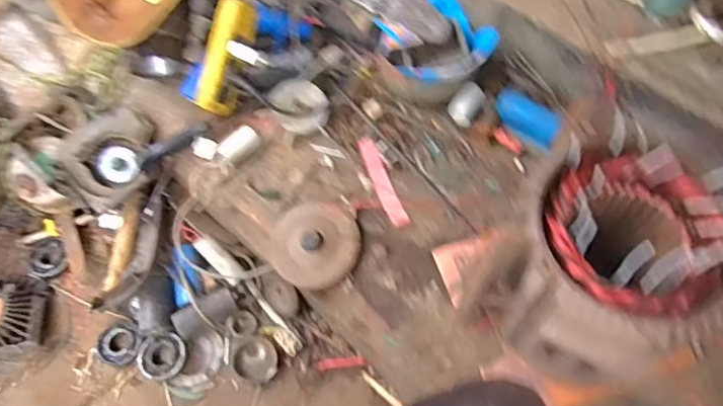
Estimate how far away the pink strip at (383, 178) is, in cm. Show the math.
Opposite edges: (363, 137), (401, 227)
Actual span ≈ 16.4 cm
Span in the image = √((401 - 363)² + (227 - 137)²) = 98 px
Focal length ≈ 570 px
Distance from the camera = focal length × actual span / span in the image = 570 × 16.4 / 98 = 95.4 cm
